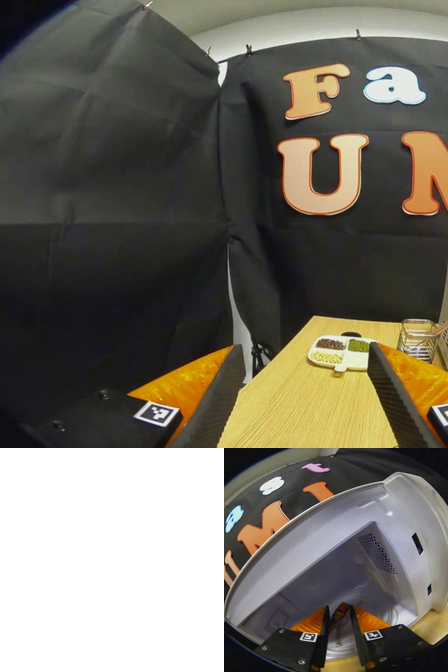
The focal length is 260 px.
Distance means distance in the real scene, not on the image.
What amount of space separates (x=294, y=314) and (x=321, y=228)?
1.378 feet

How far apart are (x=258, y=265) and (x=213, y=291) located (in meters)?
0.23

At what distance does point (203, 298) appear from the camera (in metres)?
0.85

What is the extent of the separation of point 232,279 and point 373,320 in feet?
1.91

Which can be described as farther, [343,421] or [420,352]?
[420,352]

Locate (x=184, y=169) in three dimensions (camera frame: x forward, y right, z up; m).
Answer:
(0.856, -0.144, 0.210)

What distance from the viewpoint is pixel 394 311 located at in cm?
64.7

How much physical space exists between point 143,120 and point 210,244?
1.748 ft

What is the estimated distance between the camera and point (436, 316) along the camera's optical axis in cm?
55.4

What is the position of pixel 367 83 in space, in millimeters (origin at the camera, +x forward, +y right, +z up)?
(718, 484, 631)

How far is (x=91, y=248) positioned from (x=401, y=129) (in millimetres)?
971

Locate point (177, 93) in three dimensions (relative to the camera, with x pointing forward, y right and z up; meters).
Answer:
(0.845, -0.214, 0.552)

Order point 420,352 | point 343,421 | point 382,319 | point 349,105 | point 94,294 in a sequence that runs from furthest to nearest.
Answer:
point 349,105 > point 382,319 > point 94,294 > point 420,352 > point 343,421

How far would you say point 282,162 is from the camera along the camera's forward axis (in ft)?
2.97

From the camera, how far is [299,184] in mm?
859

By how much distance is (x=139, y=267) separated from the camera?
645 millimetres

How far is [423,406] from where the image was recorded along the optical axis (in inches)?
1.94

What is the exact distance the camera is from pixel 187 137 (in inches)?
34.64

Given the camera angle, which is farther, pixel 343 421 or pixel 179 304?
pixel 179 304

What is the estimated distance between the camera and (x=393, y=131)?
2.127 feet

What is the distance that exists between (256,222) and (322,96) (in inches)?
24.90

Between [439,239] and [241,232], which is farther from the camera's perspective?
[241,232]

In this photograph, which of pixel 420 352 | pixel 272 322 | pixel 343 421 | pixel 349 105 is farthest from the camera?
pixel 272 322
